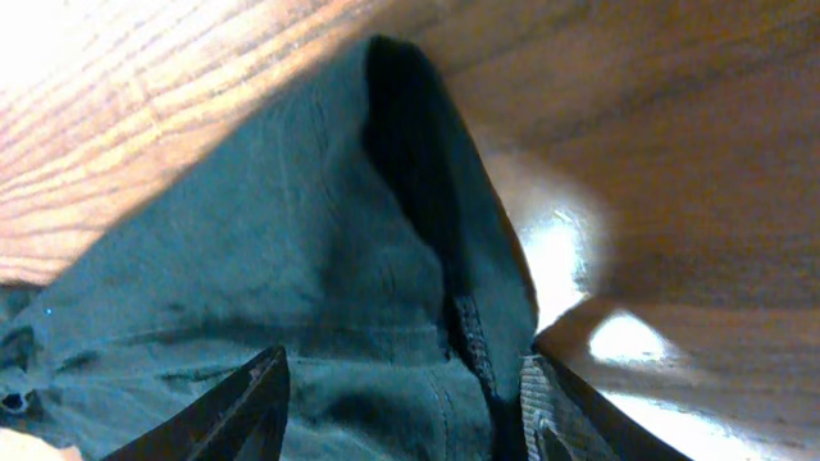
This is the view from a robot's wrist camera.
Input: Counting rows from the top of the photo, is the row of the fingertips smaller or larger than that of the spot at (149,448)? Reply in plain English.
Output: The row number is smaller for the fingertips.
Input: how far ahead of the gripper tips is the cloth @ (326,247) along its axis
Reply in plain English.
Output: Along where the gripper points, the separation between its tips and the cloth @ (326,247) is 22 mm.
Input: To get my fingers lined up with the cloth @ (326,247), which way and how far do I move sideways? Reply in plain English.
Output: The lateral offset of the cloth @ (326,247) from the gripper fingertips is 20 mm to the left.
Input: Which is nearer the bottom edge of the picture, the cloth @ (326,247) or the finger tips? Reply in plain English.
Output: The finger tips are closer to the bottom edge than the cloth @ (326,247).
